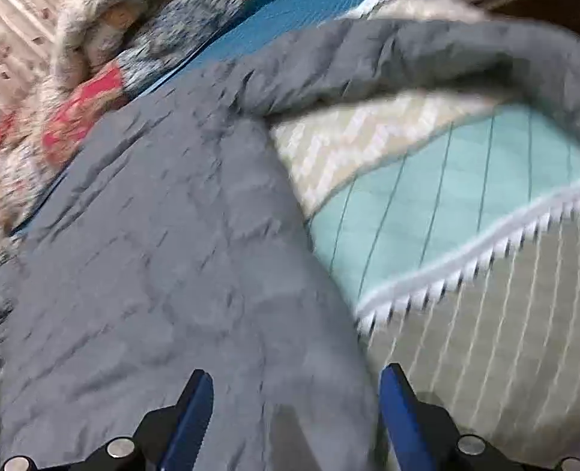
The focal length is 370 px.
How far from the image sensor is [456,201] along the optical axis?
8.18 inches

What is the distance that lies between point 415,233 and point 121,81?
0.707m

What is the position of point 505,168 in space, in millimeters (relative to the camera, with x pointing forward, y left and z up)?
(203, -135, 46)

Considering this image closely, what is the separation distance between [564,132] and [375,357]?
7.87 inches

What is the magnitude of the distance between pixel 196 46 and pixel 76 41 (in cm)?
27.4

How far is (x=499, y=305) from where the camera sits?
0.162m

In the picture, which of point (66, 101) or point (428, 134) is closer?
point (428, 134)

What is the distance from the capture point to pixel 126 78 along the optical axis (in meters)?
0.670

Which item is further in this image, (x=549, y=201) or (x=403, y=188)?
(x=403, y=188)

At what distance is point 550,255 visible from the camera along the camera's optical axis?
0.528 ft

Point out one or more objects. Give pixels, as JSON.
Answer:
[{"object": "jacket", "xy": [172, 266]}]

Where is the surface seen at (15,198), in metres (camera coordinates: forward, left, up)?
(0.714, 0.663, 0.114)

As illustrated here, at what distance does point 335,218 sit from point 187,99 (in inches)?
9.25

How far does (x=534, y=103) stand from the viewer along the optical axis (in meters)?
0.222

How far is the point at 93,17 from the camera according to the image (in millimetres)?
596

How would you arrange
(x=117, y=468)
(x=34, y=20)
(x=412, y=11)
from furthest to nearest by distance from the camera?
(x=34, y=20) → (x=412, y=11) → (x=117, y=468)

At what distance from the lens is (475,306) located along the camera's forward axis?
0.552 ft
